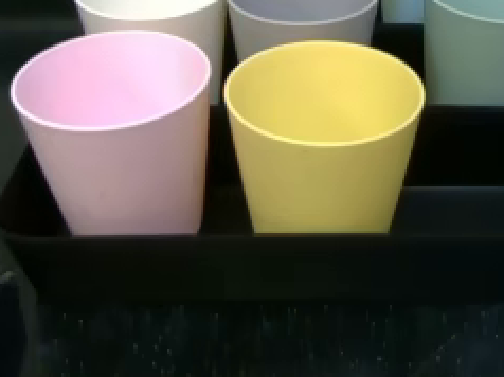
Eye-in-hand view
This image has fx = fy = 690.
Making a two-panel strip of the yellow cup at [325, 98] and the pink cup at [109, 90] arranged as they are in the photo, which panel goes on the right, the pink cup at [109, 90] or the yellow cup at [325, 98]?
the yellow cup
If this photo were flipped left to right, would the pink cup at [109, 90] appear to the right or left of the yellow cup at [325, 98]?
right
